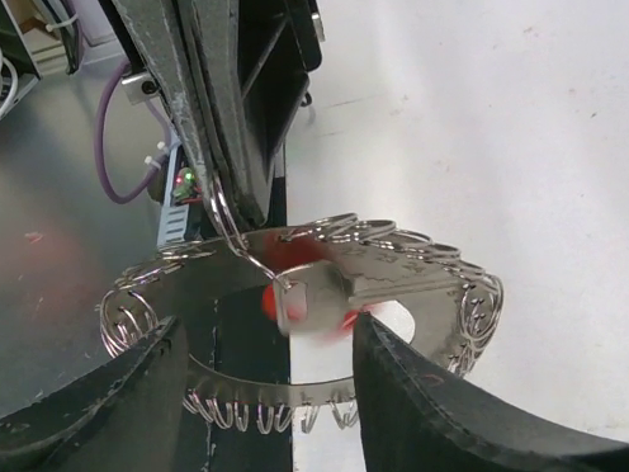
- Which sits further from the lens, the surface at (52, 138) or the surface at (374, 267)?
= surface at (52, 138)
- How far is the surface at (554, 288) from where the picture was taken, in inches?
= 15.9
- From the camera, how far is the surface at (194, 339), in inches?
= 17.4
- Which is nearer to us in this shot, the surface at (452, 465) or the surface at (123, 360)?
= surface at (452, 465)
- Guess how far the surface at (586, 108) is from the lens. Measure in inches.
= 19.5
